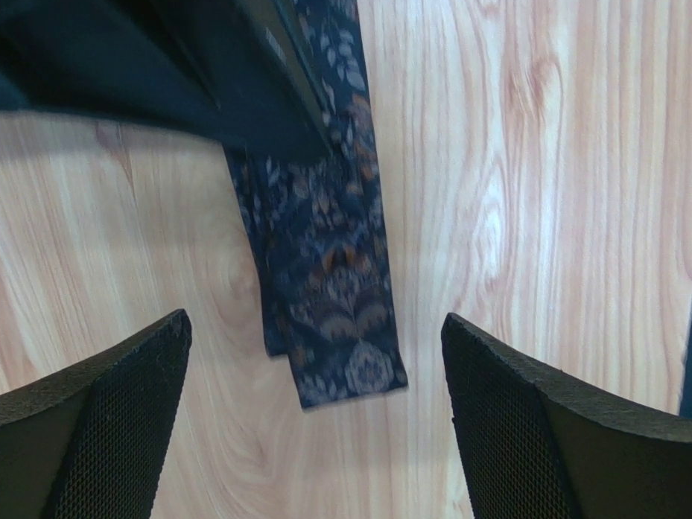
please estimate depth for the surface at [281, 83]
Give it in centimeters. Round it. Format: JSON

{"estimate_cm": 12}

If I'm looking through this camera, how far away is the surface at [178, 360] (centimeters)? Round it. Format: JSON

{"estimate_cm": 13}

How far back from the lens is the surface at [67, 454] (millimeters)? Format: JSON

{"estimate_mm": 74}

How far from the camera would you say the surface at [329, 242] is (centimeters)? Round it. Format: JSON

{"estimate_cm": 17}

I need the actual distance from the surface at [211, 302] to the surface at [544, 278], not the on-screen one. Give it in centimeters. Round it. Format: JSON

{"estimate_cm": 13}

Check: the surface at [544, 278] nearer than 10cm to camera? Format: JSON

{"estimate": false}

